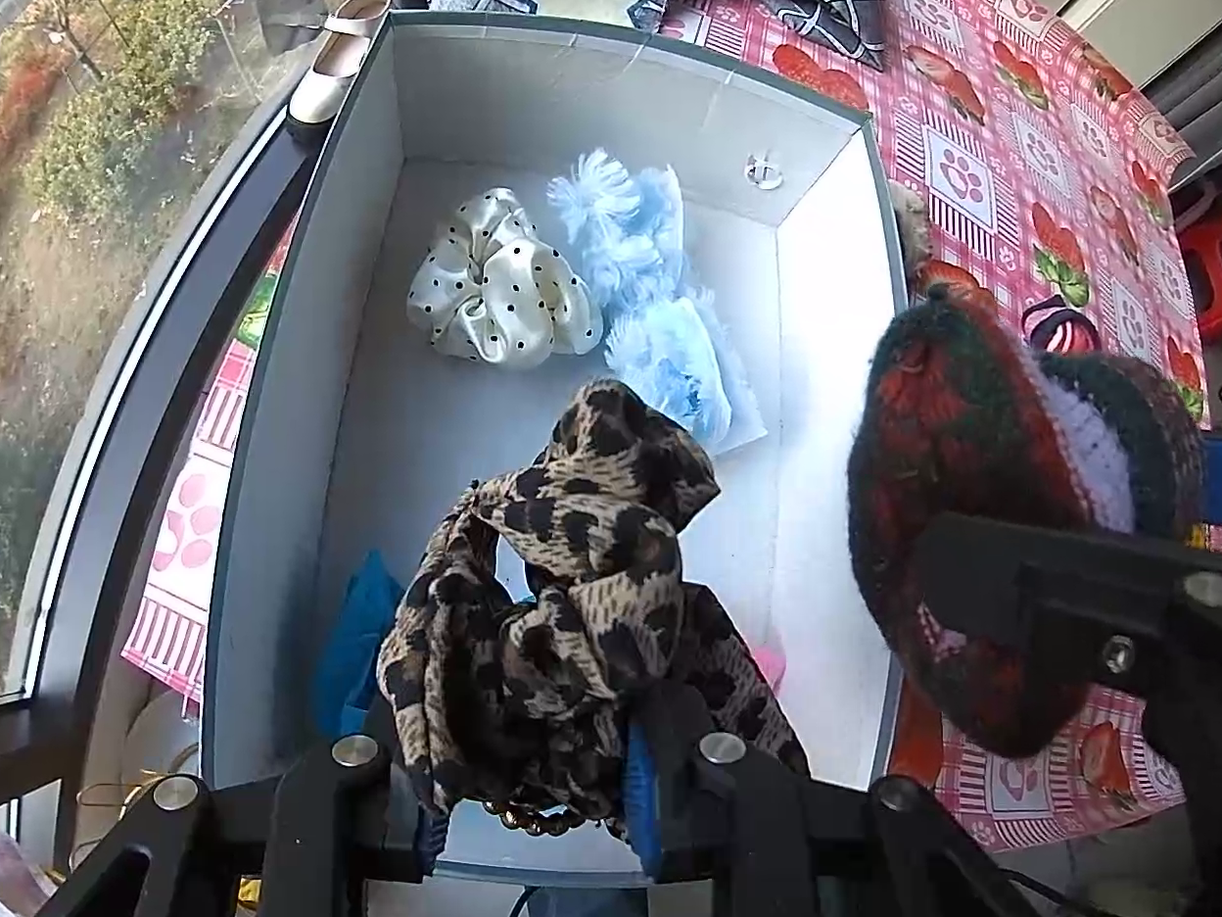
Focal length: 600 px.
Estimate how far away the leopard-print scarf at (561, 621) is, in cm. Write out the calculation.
Actual span ~ 4.4 cm
Edge pixels: (378, 680), (685, 582)
Apparent span = sqrt((685 - 378)**2 + (680 - 582)**2) = 322 px
Depth = focal length * actual span / apparent span = 600 * 4.4 / 322 = 8.2 cm
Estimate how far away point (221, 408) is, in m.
0.24
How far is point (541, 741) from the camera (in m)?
0.08
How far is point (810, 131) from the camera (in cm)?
20.8
